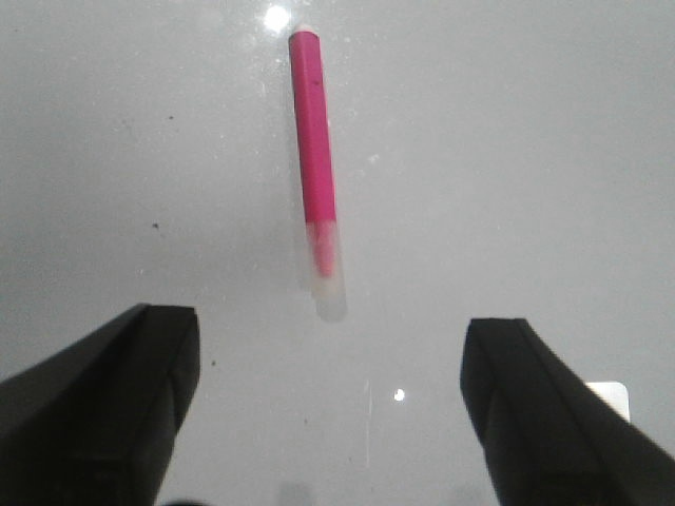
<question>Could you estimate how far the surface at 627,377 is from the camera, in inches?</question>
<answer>9.8 inches</answer>
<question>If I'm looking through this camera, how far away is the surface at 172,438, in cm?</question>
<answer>9.4 centimetres</answer>
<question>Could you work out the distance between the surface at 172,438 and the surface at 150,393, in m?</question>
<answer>0.016 metres</answer>
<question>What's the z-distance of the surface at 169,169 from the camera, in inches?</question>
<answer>10.5 inches</answer>
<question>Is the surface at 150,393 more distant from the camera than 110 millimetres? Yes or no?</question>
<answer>no</answer>
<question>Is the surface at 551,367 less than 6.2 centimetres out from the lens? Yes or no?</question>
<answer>no</answer>
